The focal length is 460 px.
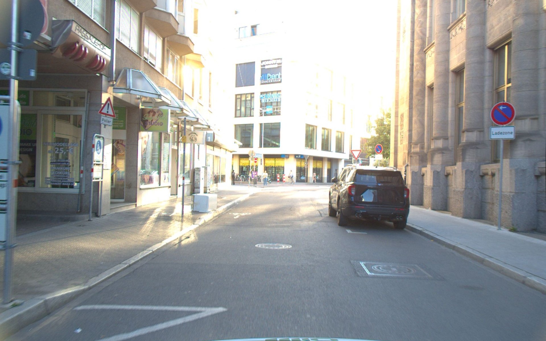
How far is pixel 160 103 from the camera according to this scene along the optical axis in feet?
52.6

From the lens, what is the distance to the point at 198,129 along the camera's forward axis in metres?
25.3

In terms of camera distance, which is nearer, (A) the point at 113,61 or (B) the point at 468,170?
(A) the point at 113,61

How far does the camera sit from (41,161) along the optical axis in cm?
1324

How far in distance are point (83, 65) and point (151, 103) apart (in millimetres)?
4851

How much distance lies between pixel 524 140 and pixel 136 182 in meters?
12.3

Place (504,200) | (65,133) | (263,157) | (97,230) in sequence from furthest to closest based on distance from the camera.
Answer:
1. (263,157)
2. (65,133)
3. (504,200)
4. (97,230)

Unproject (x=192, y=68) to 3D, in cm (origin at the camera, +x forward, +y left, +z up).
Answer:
(2496, 463, 514)

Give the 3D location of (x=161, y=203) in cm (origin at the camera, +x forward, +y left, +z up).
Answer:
(1805, 456, -135)

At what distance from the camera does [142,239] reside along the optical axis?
1011 centimetres

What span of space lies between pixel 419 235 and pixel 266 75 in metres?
56.6

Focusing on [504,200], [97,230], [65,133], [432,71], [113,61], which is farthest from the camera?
[432,71]

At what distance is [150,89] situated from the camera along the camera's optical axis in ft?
46.2

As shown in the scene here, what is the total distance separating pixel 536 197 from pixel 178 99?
12.8m

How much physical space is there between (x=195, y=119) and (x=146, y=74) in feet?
12.5

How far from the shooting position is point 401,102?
985 inches

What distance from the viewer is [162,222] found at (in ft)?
42.0

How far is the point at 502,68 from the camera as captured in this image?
1521 cm

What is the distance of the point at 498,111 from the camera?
476 inches

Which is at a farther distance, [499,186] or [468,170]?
[468,170]

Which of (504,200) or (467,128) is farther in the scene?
(467,128)

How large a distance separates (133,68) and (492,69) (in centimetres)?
1193

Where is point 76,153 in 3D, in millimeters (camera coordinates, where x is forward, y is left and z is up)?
(15937, 6967, 466)
